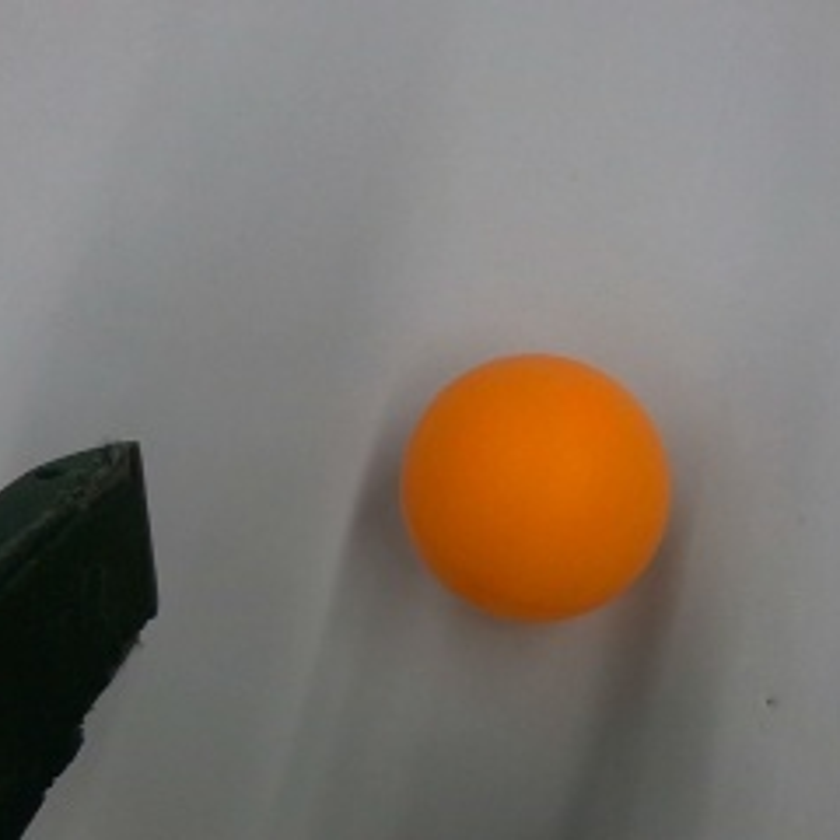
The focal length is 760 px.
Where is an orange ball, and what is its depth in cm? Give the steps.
Location: (537, 463)
Endpoints: (404, 486), (666, 486)
Size in the image = 666 - 404 = 262 px
Real size: about 3.8 cm
Depth = focal length * real size / size in the image = 760 * 3.8 / 262 = 11.0 cm
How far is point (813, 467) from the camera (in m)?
0.135
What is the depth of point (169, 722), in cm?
13.8
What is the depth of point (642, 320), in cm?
14.4
